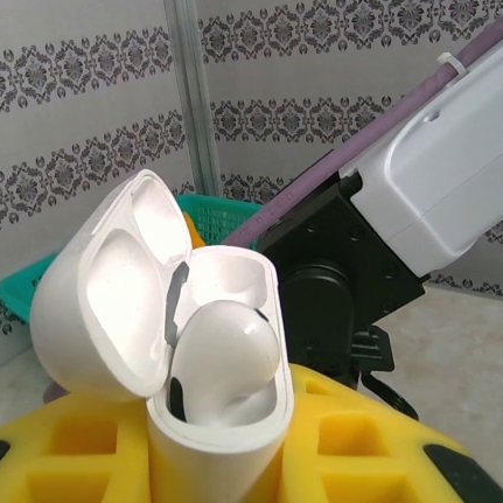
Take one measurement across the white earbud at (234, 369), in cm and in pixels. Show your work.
True size ~ 1.6 cm
Edge pixels: (175, 349), (270, 381)
Size in pixels = sqrt((270 - 175)**2 + (381 - 349)**2) = 100 px
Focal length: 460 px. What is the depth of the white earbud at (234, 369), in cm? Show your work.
Distance = focal length * true size / size in pixels = 460 * 1.6 / 100 = 7.4 cm
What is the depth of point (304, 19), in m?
0.651
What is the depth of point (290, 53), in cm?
68.4
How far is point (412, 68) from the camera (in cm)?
59.4
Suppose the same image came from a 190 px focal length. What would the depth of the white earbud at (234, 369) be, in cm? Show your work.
Distance = focal length * true size / size in pixels = 190 * 1.6 / 100 = 3.0 cm
